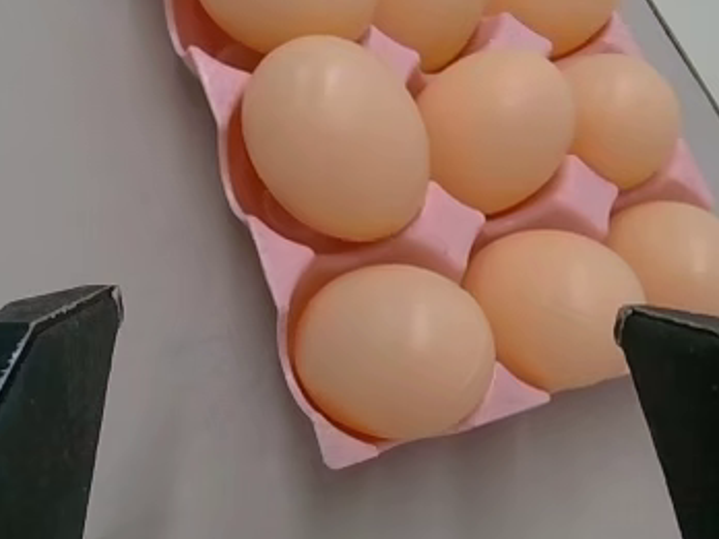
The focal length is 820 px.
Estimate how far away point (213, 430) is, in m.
0.190
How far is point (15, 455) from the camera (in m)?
0.067
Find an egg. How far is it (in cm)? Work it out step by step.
Location: (393, 343)
Endpoints: (298, 320), (488, 383)
Apparent size = sqrt((488 - 298)^2 + (383 - 320)^2) = 200 px
Physical size ≈ 4.3 cm
Depth = focal length * physical size / apparent size = 820 * 4.3 / 200 = 17.6 cm
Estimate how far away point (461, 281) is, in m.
0.196
